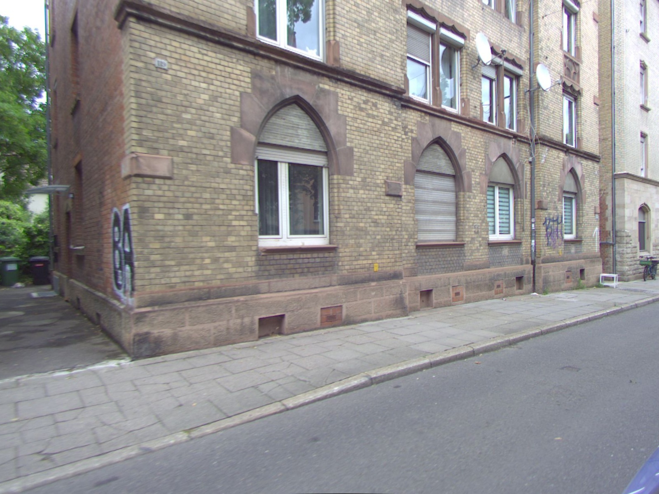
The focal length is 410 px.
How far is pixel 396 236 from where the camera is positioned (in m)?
8.53

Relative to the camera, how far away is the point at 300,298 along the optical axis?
6.99 metres

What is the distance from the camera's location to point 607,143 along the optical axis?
18213mm

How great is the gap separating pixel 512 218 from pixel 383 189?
20.5 ft

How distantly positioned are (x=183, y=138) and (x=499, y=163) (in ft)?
30.3

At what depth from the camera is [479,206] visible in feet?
35.9

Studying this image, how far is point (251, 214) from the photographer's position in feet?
21.4

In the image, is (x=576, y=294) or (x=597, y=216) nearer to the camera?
(x=576, y=294)

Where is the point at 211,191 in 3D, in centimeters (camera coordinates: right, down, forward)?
(-174, -79, 610)

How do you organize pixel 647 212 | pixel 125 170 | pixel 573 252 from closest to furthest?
pixel 125 170
pixel 573 252
pixel 647 212

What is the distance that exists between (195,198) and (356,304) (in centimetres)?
347

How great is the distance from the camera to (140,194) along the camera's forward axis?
5.52 meters

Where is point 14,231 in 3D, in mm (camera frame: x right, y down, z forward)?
(-13752, -650, 18387)

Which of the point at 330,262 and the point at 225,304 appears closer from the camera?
the point at 225,304

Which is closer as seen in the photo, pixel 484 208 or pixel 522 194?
pixel 484 208

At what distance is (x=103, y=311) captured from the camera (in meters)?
7.01

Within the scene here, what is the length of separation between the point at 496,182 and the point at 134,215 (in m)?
10.00

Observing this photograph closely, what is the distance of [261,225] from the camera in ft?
24.2

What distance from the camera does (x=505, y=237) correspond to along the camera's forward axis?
482 inches

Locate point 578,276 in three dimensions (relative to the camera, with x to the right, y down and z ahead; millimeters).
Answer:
(8890, 1008, 14257)

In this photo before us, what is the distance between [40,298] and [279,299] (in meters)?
8.98

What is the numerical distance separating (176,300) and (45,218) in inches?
600

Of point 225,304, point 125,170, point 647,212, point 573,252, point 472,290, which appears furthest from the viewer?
point 647,212
